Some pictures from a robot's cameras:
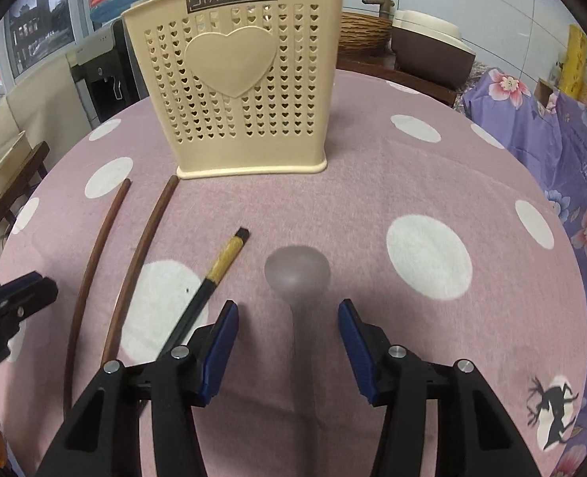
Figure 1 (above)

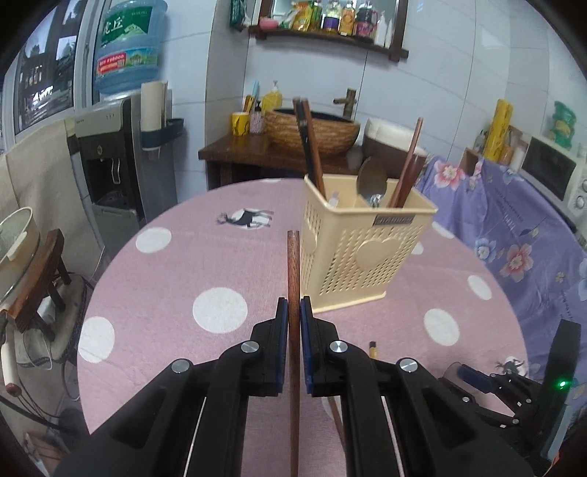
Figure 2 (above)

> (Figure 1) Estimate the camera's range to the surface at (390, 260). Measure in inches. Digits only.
5.8
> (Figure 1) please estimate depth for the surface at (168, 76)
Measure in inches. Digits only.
4.7
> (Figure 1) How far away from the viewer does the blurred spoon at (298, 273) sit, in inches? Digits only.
5.6
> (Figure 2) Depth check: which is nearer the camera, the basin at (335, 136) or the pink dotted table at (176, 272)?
pink dotted table
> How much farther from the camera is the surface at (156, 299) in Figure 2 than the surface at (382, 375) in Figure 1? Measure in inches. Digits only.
7.4
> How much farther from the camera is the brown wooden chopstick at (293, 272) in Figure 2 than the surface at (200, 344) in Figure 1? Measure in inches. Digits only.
1.4
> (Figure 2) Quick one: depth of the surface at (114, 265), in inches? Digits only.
11.1
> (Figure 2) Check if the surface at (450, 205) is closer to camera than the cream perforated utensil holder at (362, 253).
no
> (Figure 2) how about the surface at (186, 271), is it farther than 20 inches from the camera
no
